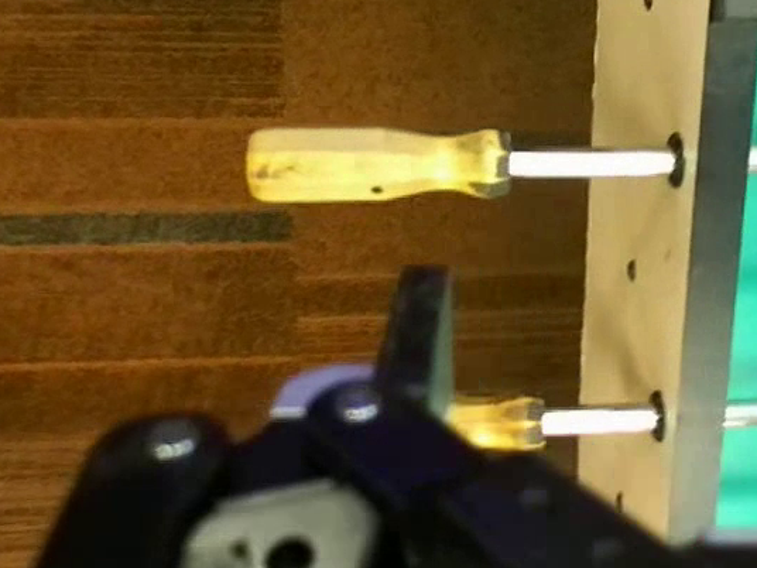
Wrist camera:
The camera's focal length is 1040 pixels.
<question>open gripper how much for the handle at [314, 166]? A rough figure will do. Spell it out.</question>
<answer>three centimetres</answer>
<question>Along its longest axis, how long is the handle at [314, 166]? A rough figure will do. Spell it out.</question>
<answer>twelve centimetres</answer>
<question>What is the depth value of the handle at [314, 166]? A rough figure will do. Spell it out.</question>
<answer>forty-seven centimetres</answer>
